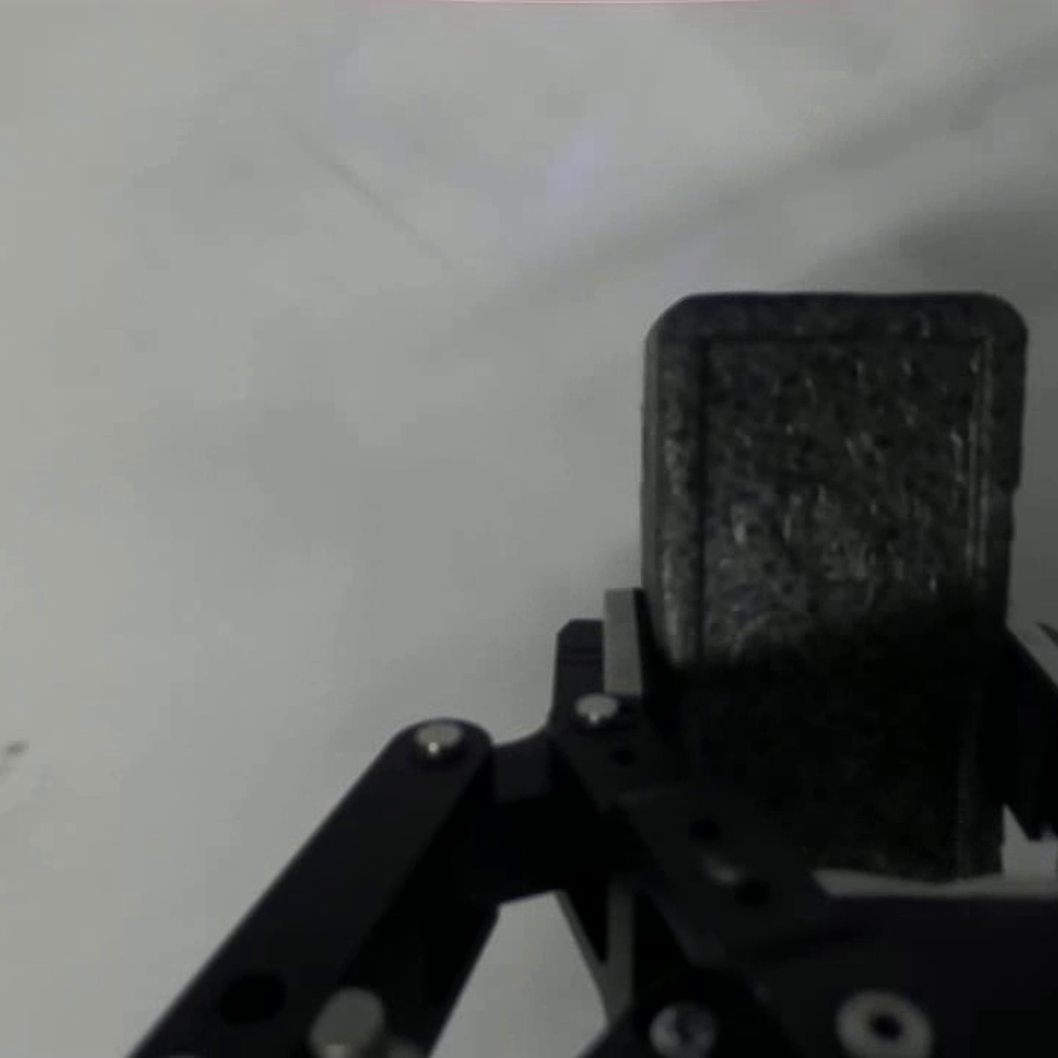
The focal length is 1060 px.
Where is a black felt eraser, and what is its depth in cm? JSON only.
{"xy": [829, 398], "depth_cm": 14.2}
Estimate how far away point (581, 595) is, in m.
0.23
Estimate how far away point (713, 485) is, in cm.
14.2
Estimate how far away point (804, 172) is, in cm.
27.9
